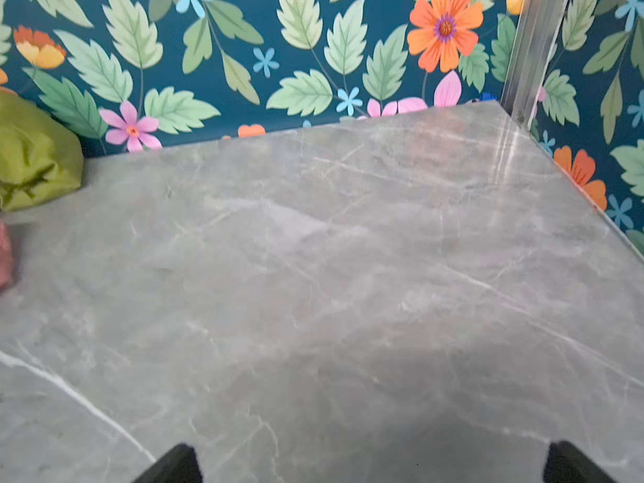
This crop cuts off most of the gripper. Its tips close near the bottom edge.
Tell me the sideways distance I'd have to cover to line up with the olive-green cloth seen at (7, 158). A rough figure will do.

Left: 12 inches.

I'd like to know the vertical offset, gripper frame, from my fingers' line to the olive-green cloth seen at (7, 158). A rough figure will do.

Up: 1 inch.

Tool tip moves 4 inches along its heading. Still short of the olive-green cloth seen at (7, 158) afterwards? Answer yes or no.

Yes.

